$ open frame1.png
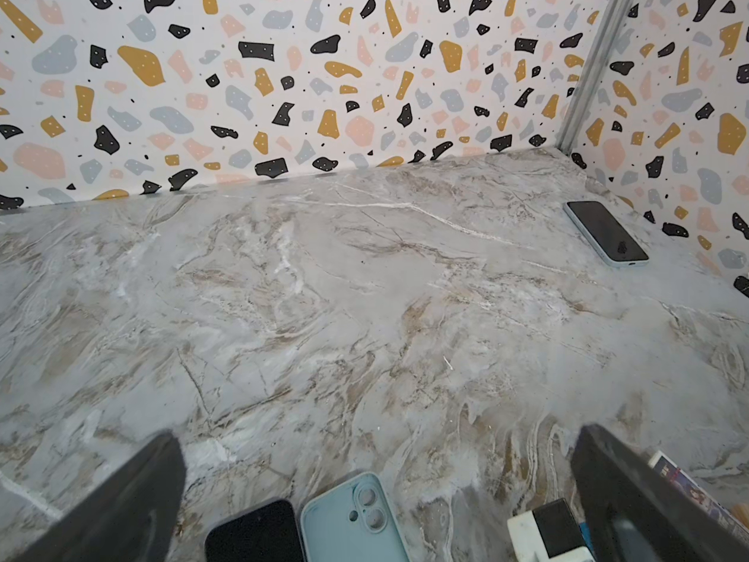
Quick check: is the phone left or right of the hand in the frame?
left
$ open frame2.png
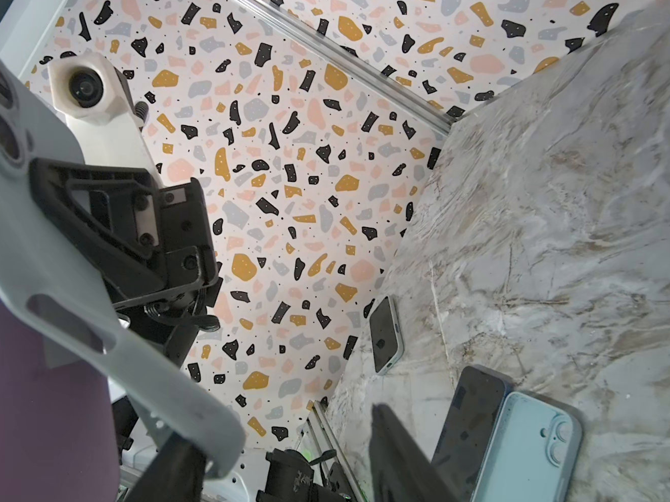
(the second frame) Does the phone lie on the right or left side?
right
